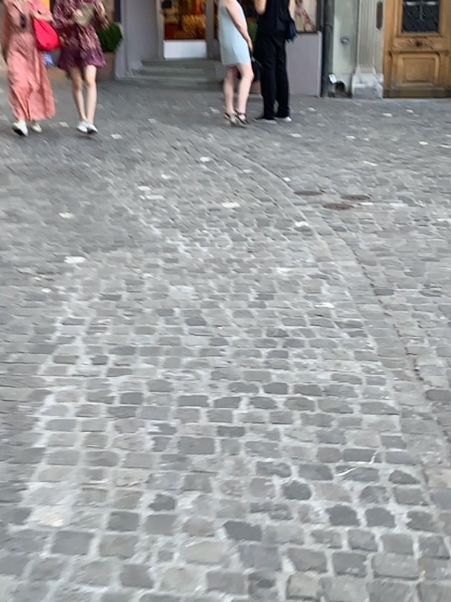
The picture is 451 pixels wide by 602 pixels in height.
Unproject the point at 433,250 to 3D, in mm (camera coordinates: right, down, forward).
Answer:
(1086, -268, 4831)

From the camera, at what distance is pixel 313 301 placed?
158 inches

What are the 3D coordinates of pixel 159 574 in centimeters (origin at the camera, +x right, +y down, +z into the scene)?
(-15, 61, 212)

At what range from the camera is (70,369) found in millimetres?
3219

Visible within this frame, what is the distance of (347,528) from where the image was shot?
2336mm

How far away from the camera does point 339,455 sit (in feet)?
8.83

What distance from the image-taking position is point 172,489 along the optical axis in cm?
248

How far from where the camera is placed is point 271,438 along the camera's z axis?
2784mm

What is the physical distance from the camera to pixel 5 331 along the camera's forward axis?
356 centimetres

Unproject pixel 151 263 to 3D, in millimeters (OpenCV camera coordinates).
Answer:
(-370, -187, 4527)

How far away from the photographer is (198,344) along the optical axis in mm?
3493

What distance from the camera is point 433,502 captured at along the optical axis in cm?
246
